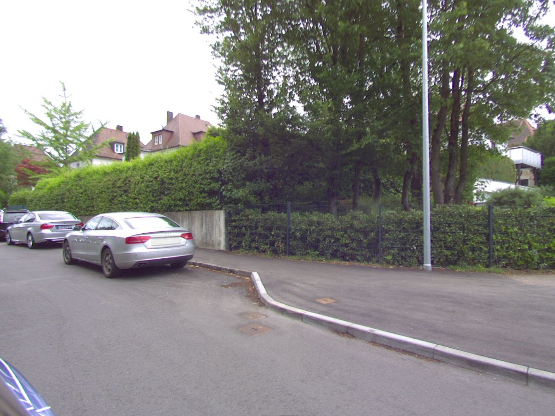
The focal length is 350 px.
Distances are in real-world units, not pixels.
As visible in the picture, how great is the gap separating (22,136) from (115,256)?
35692mm

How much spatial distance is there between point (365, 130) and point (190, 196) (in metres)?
6.25

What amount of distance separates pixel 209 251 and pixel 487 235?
790 centimetres

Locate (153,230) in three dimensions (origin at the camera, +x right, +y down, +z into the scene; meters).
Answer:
(-2.59, 0.45, 7.31)

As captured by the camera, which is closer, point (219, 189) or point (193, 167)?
point (219, 189)

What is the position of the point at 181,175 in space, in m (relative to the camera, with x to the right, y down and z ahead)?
(-3.49, -1.15, 12.69)

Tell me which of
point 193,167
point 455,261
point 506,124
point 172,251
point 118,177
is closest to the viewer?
point 172,251

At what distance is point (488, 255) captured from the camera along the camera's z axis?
776 cm

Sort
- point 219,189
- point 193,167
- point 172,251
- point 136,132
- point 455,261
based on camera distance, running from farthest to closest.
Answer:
point 136,132
point 193,167
point 219,189
point 455,261
point 172,251

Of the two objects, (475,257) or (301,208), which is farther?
(301,208)

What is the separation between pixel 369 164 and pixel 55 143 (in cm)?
3228

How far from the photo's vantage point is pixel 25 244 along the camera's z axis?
13.6 m

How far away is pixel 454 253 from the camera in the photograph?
8.04 meters

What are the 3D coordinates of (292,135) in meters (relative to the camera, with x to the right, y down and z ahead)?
(0.47, -2.26, 11.04)

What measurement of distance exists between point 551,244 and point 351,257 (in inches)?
183

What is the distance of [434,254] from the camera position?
7.95 m

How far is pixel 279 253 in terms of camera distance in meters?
9.69

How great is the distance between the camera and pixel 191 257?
315 inches

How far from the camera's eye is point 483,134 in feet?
43.9

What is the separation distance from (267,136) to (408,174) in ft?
18.3

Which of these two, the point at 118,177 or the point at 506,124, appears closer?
the point at 506,124

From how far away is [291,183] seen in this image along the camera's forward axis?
13.0m

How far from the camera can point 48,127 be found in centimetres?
3489
